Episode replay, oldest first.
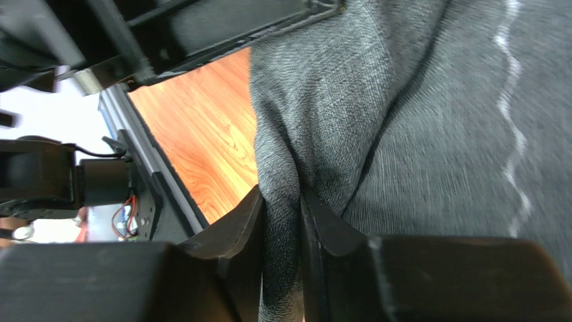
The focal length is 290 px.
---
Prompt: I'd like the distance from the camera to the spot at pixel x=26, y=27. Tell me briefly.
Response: 123 mm, roughly.

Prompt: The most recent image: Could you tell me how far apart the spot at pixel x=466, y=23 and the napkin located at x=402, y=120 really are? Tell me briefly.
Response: ~43 mm

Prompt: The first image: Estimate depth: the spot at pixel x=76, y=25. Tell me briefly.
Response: 108 mm, roughly.

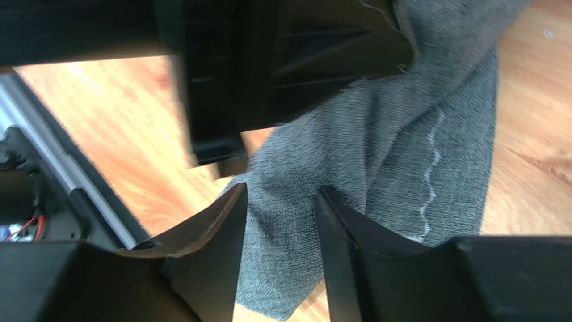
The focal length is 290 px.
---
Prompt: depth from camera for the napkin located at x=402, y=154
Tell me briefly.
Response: Somewhere near 150 mm.

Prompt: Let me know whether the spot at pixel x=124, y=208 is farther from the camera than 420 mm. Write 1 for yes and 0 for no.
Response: 0

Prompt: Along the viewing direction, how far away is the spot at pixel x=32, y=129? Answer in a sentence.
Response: The camera is 347 mm from the spot at pixel x=32, y=129.

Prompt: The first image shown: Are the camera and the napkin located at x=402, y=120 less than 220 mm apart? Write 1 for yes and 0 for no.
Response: 1

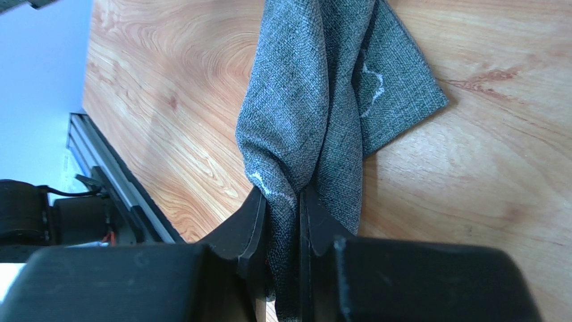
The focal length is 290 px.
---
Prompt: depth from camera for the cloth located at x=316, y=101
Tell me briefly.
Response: Looks like 130 mm.

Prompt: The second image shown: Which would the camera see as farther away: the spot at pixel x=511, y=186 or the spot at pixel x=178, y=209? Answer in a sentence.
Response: The spot at pixel x=178, y=209 is further away.

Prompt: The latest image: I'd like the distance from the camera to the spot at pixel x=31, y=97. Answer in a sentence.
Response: The spot at pixel x=31, y=97 sits about 534 mm away.

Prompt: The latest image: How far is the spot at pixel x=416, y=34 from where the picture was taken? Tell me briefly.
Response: 133 mm, roughly.

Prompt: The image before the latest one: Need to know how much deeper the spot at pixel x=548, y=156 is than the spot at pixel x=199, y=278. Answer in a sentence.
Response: The gap is 55 mm.

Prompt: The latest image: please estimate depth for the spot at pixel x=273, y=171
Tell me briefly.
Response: Estimated at 120 mm.

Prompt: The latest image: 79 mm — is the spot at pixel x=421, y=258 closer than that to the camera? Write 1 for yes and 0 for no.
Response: 1

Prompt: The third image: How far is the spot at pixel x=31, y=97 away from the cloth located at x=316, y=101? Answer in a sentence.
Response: I get 638 mm.

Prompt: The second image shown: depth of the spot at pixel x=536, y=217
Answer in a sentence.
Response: The depth is 130 mm.

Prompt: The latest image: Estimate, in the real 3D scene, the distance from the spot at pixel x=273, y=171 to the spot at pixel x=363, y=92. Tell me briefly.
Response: roughly 64 mm

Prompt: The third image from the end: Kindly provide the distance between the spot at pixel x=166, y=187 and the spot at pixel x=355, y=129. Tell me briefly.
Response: Roughly 284 mm in a straight line.

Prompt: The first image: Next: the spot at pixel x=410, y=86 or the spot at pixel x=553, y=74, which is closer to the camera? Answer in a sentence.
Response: The spot at pixel x=553, y=74 is closest.

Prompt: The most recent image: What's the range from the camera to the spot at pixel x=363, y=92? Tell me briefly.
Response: 144 mm, roughly.

